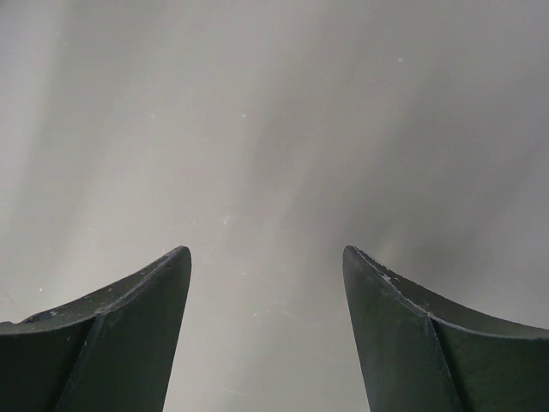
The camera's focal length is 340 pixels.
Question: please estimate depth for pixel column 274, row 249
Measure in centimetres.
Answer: I'd estimate 21.1 cm.

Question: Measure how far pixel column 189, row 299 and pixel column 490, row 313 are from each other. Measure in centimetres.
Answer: Looks like 18.7 cm.

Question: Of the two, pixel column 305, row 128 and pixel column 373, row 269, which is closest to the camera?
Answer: It's pixel column 373, row 269.

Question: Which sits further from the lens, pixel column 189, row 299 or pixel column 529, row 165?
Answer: Pixel column 189, row 299 is further.

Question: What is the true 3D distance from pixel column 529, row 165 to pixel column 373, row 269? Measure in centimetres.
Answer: I'd say 10.2 cm.

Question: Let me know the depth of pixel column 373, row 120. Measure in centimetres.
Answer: The depth is 18.0 cm.

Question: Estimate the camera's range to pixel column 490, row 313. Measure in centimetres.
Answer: 16.6 cm, roughly.

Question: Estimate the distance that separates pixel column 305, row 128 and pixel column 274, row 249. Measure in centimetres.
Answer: Roughly 7.6 cm.

